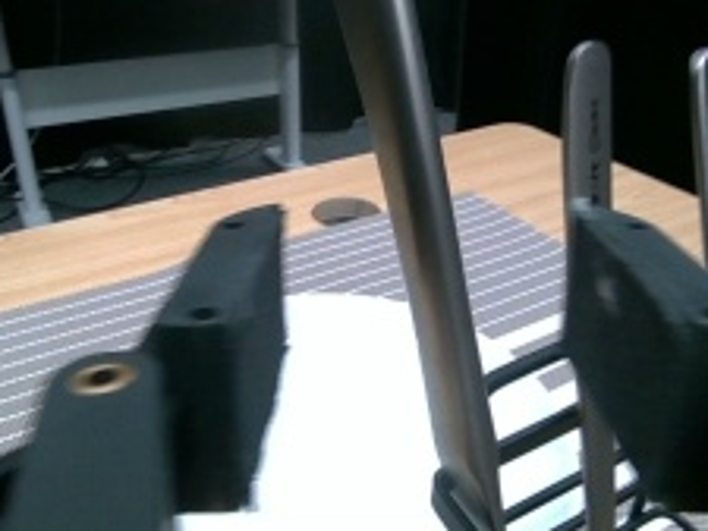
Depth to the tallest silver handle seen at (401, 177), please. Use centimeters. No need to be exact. approx. 10 cm
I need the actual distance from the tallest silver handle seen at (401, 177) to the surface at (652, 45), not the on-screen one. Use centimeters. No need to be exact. approx. 143 cm
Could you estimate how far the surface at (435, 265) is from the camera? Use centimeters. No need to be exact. approx. 11 cm
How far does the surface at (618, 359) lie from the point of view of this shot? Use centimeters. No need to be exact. approx. 8 cm
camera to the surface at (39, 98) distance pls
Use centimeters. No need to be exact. approx. 162 cm
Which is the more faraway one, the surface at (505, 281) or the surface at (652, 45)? the surface at (652, 45)
